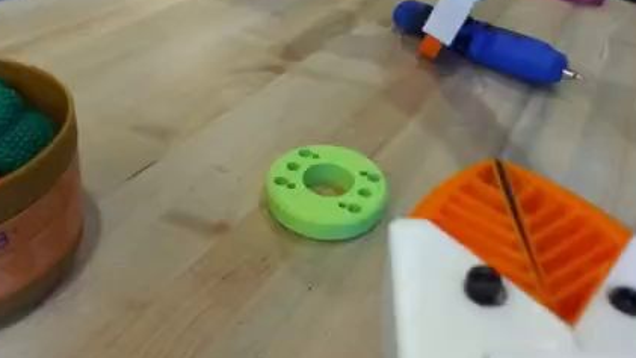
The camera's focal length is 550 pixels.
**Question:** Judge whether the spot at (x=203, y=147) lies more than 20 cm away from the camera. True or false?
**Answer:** true

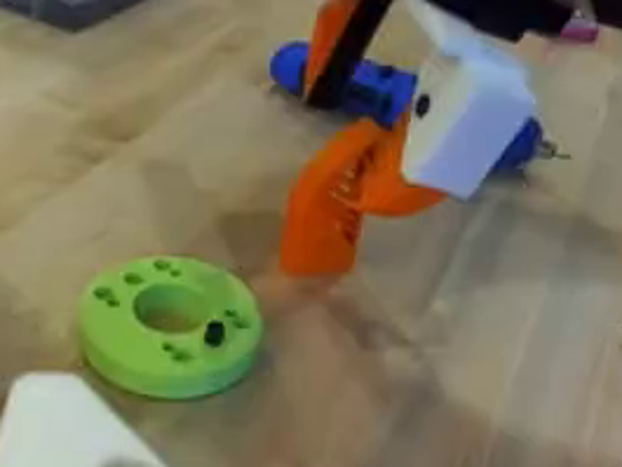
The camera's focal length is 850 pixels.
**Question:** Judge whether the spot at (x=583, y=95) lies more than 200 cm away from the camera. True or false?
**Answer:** false

